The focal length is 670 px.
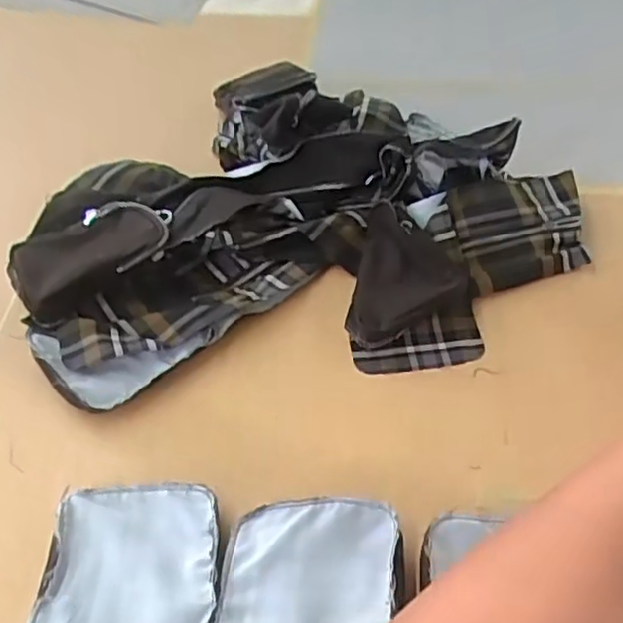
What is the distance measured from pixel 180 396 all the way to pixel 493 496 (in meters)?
0.251

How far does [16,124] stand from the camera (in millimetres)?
1131

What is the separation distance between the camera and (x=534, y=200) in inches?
26.18

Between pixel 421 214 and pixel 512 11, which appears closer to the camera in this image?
pixel 421 214

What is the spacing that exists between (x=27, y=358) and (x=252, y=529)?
239 millimetres

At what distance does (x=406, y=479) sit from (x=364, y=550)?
0.078 m

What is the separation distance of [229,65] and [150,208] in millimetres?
489

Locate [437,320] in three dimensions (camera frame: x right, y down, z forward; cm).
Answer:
(11.3, 0.8, 59.9)

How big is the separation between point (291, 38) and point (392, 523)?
80.5 cm

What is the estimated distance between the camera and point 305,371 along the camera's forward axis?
1.835 feet

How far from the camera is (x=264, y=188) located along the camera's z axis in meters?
0.660

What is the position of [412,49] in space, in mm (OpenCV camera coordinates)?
(176, -455, 1173)

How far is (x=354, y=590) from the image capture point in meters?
0.427

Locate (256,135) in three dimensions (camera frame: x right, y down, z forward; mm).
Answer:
(-56, -180, 691)

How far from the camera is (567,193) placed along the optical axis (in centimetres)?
68.2

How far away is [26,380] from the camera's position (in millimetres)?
541

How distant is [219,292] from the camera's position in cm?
61.2

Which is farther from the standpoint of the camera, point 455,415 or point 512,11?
point 512,11

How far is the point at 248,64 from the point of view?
1041mm

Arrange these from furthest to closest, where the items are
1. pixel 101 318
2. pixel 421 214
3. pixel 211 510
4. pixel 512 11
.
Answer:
pixel 512 11 > pixel 421 214 > pixel 101 318 > pixel 211 510

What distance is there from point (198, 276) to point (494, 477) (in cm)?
32.4

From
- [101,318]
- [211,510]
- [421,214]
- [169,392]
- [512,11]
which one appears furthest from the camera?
[512,11]
